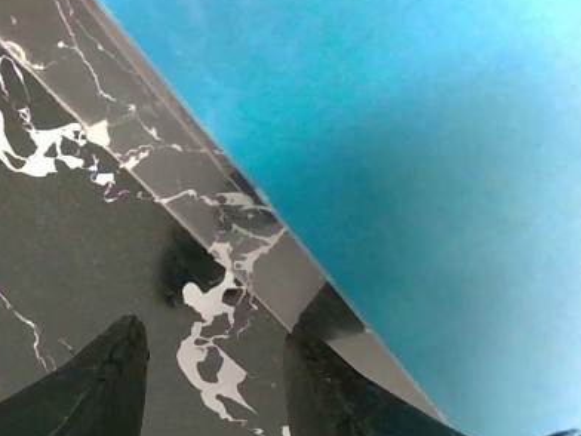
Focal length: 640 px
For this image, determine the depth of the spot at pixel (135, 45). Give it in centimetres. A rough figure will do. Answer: 12 centimetres.
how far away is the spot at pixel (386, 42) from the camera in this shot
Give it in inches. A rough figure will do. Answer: 4 inches.
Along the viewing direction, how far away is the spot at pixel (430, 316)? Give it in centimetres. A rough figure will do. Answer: 14 centimetres.
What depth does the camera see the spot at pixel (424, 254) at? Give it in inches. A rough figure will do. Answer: 5 inches.
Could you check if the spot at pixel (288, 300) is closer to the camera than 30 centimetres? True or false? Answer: True.
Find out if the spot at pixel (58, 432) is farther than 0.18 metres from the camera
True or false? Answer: False.
